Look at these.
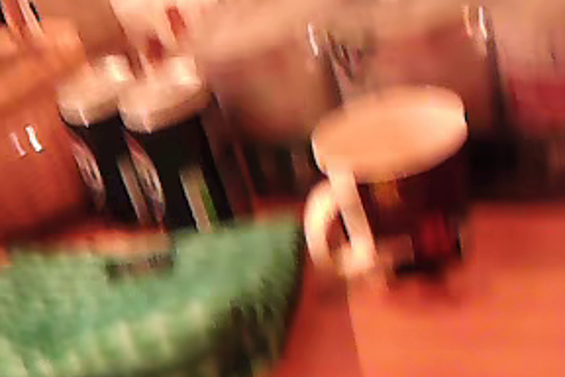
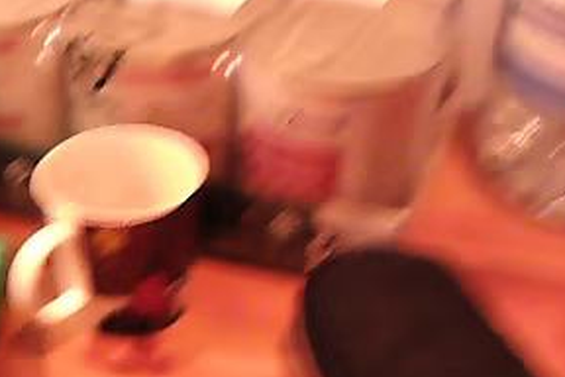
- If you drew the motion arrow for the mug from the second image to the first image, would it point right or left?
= right
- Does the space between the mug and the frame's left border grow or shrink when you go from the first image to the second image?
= shrink
